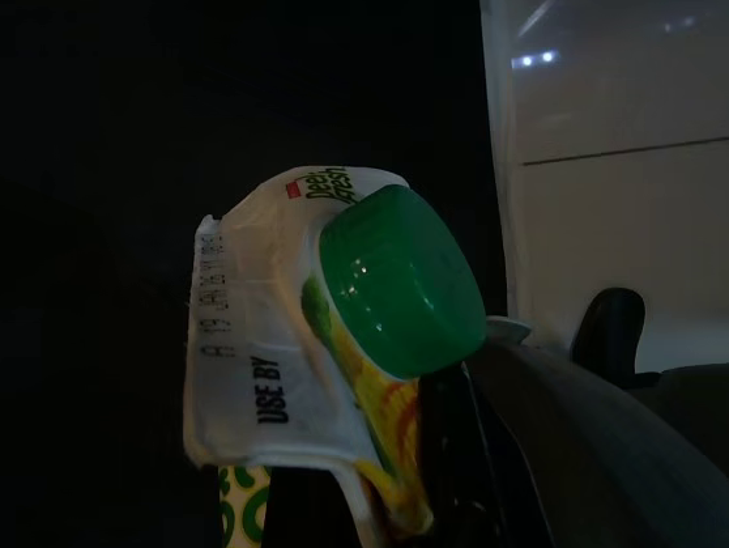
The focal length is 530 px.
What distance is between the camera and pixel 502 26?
25.98 inches

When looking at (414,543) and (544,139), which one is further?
(544,139)

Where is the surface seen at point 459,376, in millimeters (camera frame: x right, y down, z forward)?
(13, 14, 72)

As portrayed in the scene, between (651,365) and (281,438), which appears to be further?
(651,365)

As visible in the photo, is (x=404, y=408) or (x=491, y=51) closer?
(x=404, y=408)

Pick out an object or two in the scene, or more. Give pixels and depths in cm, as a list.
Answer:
- green cap [396, 281]: 6.7 cm

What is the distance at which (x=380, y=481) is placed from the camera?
64 millimetres

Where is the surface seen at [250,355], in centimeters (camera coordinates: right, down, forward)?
(-1.4, 1.0, 6.7)

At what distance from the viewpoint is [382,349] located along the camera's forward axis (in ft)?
0.228

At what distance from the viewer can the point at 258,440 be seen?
0.060 meters

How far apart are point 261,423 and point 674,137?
0.720m

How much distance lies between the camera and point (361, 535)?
62 millimetres

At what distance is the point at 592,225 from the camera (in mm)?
654

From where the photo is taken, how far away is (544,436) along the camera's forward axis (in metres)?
0.073

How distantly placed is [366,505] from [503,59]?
0.686 m

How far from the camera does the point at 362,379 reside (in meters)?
0.070

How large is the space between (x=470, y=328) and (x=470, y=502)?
2.2 centimetres
